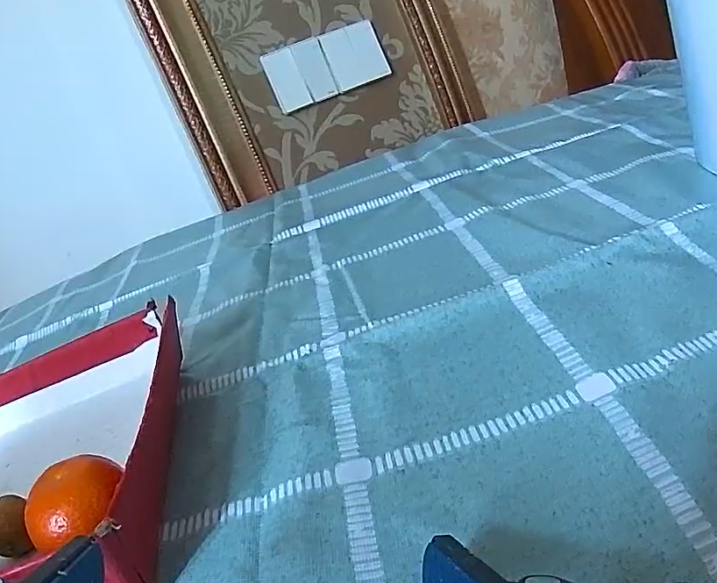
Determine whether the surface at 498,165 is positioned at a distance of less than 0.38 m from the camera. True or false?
false
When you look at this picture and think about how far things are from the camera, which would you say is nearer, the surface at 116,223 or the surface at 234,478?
the surface at 234,478
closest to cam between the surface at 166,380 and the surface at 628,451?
the surface at 628,451
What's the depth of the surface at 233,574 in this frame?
0.189 m
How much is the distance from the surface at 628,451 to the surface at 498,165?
0.347 m
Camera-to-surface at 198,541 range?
0.209 m
